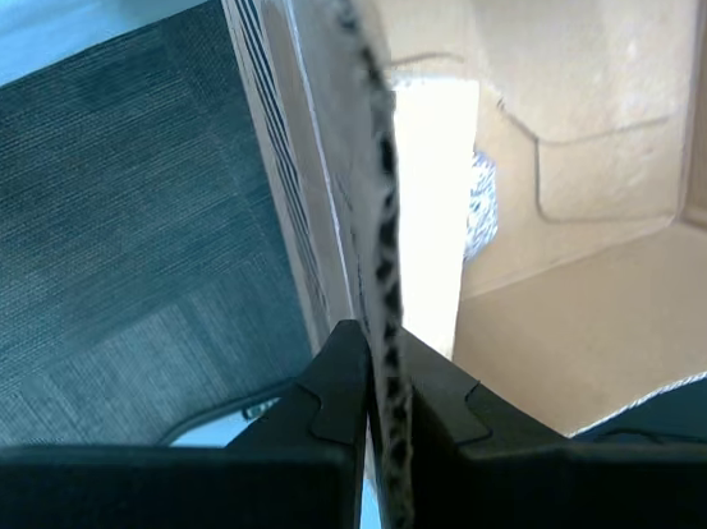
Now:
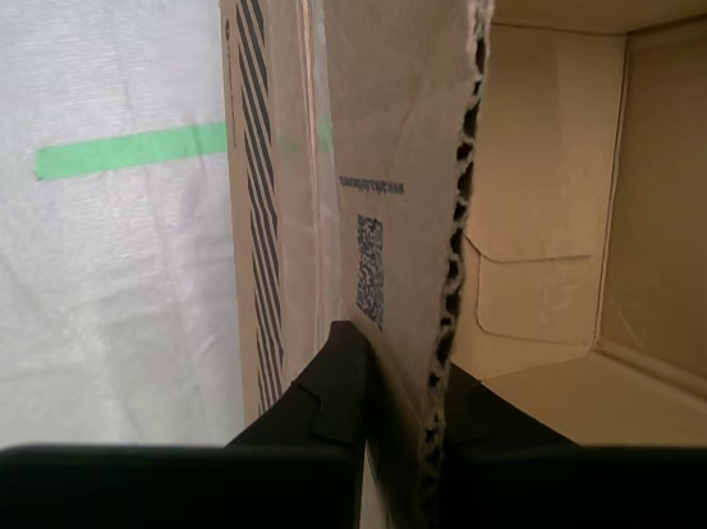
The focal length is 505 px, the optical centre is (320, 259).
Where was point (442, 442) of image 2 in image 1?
on the gripper
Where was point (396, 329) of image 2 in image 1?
on the gripper
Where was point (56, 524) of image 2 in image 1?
on the gripper
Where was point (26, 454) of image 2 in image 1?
on the gripper
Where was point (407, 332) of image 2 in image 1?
on the gripper
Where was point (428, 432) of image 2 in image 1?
on the gripper
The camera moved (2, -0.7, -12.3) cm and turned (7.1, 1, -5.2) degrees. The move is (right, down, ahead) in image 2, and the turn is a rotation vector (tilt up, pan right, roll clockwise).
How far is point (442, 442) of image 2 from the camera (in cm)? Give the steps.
Same point in image 1: it moves with the camera, so can't triangulate
Estimated depth: about 6.1 cm
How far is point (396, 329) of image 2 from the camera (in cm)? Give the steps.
Same point in image 1: it moves with the camera, so can't triangulate
Estimated depth: about 7.9 cm
